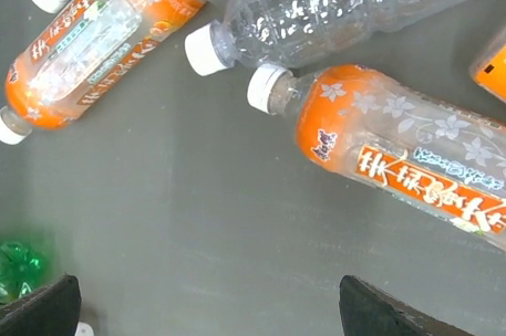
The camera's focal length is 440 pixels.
1. Robot, how far forward along the gripper's axis is the orange bottle located at x=499, y=182 from your fingertips? Report lengths in cm.
7.3
2. How much further along its pointing direction must the tool tip go to reach the level of the green bottle located at x=2, y=271? Report lengths in cm.
14.1
3. How far must the arm move sideways so the gripper is aligned with the green bottle located at x=2, y=271? Report lengths in cm. Use signs: + is right.
-19.4
